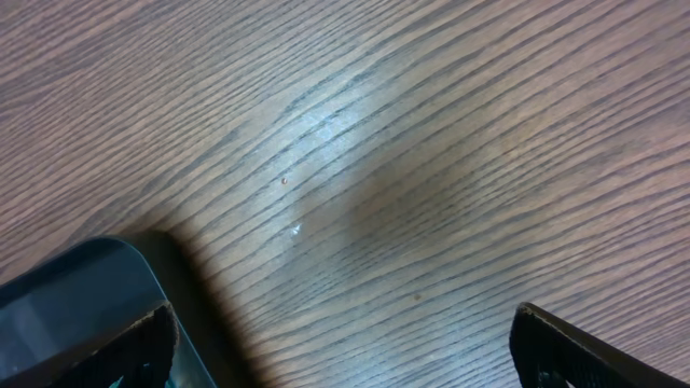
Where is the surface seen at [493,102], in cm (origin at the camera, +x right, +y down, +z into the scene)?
(8.7, -5.1, 20.0)

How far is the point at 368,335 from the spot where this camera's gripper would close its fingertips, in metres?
0.142

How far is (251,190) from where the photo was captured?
216mm

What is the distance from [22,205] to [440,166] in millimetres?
271

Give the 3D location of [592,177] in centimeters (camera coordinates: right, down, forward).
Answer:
(14.5, -0.9, 20.1)

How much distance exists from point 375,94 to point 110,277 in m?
0.207

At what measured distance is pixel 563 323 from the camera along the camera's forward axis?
0.255ft

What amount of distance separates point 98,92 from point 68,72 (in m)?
0.022

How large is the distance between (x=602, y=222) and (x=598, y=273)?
0.102 feet

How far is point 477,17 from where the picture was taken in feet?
0.639

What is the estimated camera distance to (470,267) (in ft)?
0.700

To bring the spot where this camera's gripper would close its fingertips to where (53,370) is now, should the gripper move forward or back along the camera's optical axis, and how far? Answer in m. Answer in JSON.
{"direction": "back", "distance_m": 0.036}

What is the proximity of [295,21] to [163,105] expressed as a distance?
9.5 centimetres

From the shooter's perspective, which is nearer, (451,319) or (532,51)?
(532,51)

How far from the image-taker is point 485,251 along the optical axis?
21.1cm

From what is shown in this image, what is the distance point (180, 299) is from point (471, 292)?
0.567 feet

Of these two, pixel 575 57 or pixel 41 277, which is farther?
pixel 41 277

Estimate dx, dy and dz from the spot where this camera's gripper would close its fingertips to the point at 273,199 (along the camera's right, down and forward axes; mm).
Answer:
(-42, -30, 121)

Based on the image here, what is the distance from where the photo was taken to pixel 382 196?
21.1 centimetres

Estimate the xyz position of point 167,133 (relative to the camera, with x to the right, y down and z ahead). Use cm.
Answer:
(-10.8, -3.7, 21.5)

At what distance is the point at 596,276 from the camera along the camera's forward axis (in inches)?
8.21

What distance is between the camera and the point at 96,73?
214mm

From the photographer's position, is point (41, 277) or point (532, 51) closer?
point (532, 51)

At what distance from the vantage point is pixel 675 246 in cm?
20.3

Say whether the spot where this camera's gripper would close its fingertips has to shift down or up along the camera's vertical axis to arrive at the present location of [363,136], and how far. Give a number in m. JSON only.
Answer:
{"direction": "up", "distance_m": 0.068}
